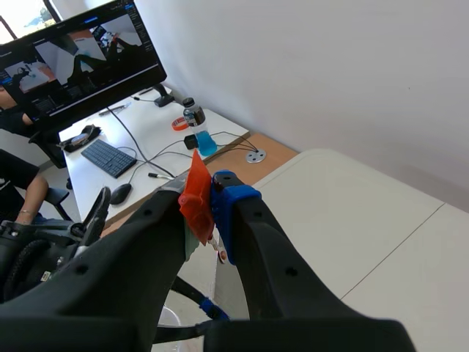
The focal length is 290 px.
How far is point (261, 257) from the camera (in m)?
0.071
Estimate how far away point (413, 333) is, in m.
0.334
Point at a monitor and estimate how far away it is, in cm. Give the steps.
Location: (66, 71)
Opposite edges: (11, 96), (148, 35)
Size in the image = √((148 - 11)² + (96 - 35)²) = 150 px
Real size ≈ 59.8 cm
Depth = focal length · real size / size in the image = 290 · 59.8 / 150 = 115.6 cm
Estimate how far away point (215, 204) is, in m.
0.115
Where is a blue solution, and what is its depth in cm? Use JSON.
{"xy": [207, 146], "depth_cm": 107.6}
